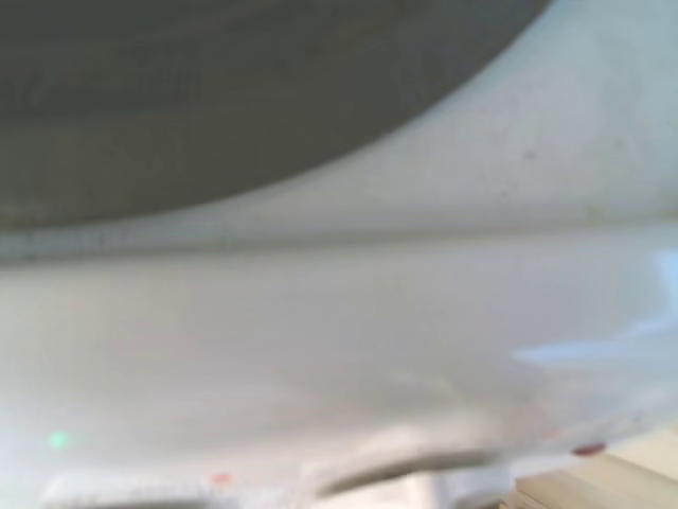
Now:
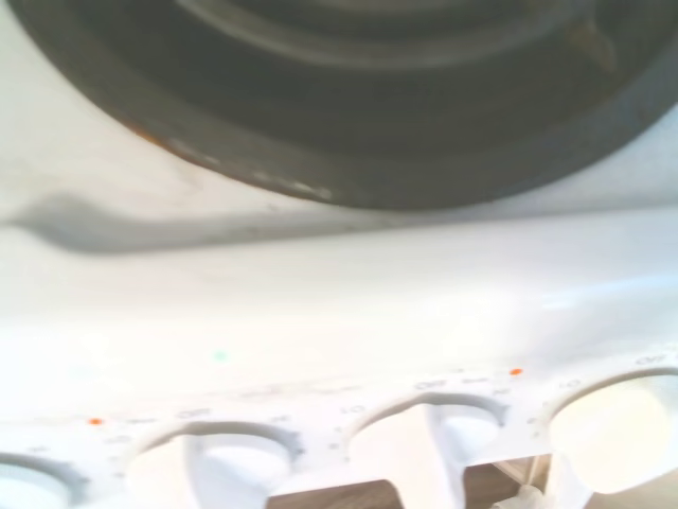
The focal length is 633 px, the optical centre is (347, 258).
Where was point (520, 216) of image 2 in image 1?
[213, 243]
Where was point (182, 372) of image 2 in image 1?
out of view
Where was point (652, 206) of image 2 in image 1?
[444, 230]
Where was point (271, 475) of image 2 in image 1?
out of view
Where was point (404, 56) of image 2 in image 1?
out of view
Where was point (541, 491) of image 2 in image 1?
out of view
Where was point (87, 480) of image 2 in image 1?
out of view
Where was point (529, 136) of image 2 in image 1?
[231, 96]
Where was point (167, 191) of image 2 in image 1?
out of view
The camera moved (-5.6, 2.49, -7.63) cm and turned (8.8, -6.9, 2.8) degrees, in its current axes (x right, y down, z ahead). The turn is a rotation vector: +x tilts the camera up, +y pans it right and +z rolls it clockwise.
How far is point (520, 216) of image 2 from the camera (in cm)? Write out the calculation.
Same point in image 1: (213, 243)
Lens distortion: small
With the camera's turn undone = (213, 243) rotated by (-8.8, 6.9, -2.8) degrees = (292, 345)
Parallax in x = 292 - 520 = -228 px
Pixels from centre = 292 - 347 = -55 px
Depth = (focal length * move right - pixels from centre * move ahead) / parallax = (633 * (-5.6) - (-55) * (-7.63)) / (-228) = (-3544.8 - 419.65) / (-228) = -3964.45 / (-228) = 17.4 cm
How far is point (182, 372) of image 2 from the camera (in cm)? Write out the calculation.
Same point in image 1: out of view, so can't triangulate
Estimated depth: about 16.1 cm
